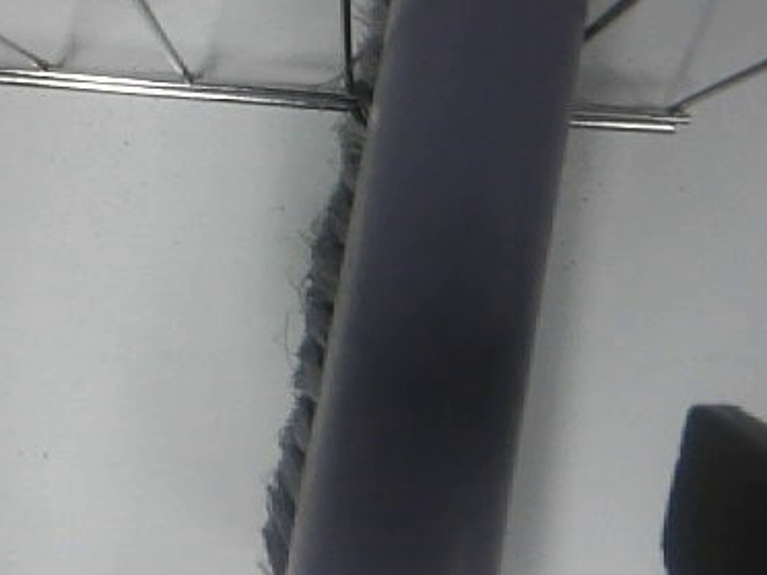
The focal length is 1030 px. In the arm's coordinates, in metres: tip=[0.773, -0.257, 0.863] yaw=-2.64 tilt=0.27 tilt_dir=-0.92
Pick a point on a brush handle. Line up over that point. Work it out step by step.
Brush handle: pixel (450, 268)
Spot straight below the gripper: (295, 283)
Offset right in the picture ≈ 0.023 m
Offset up in the picture ≈ 0.021 m
Picture right, in the arm's axes = (cos(yaw), sin(yaw)) = (cos(-2.64), sin(-2.64)) = (-0.877, -0.481)
Picture up, in the arm's axes = (-sin(yaw), cos(yaw)) = (0.481, -0.877)
Move = offset right × picture right + offset up × picture up = 0.023 × (-0.877, -0.481) + 0.021 × (0.481, -0.877) = (-0.010, -0.029) m
New position = tip + move = (0.773, -0.257) + (-0.010, -0.029) = (0.763, -0.286) m
Length of the move = √((-0.010)² + (-0.029)²) = 0.031 m
Lined up to begin with (within 0.02 m)? 0.031 ≥ 0.02, so no
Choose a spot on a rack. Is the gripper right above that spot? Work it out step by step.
Rack: pixel (122, 1)
Spot straight below the gripper: (295, 283)
Offset right in the picture ≈ -0.043 m
Offset up in the picture ≈ 0.069 m
Picture right, in the arm's axes = (cos(yaw), sin(yaw)) = (cos(-2.64), sin(-2.64)) = (-0.877, -0.481)
Picture up, in the arm's axes = (-sin(yaw), cos(yaw)) = (0.481, -0.877)
Move = offset right × picture right + offset up × picture up = -0.043 × (-0.877, -0.481) + 0.069 × (0.481, -0.877) = (0.071, -0.040) m
New position = tip + move = (0.773, -0.257) + (0.071, -0.040) = (0.844, -0.297) m
Length of the move = √(0.071² + (-0.040)²) = 0.081 m
Lined up (within 0.02 m)? 0.081 ≥ 0.02, so no
